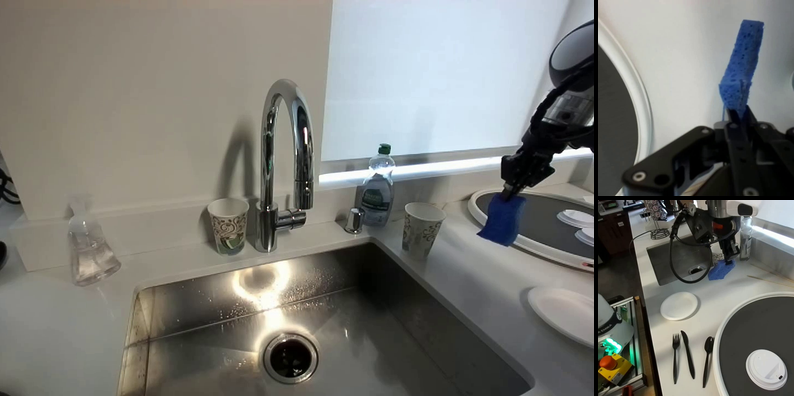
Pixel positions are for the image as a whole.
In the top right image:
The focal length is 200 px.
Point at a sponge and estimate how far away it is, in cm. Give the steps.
Location: (742, 65)
Endpoints: (727, 64), (754, 71)
Span in pixels = sqrt((754 - 727)^2 + (71 - 64)^2) = 28 px
Actual span: about 2.2 cm
Depth = focal length * actual span / span in pixels = 200 * 2.2 / 28 = 15.7 cm
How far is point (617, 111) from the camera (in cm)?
27.1
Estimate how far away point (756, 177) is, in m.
0.08
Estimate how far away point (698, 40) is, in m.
0.28
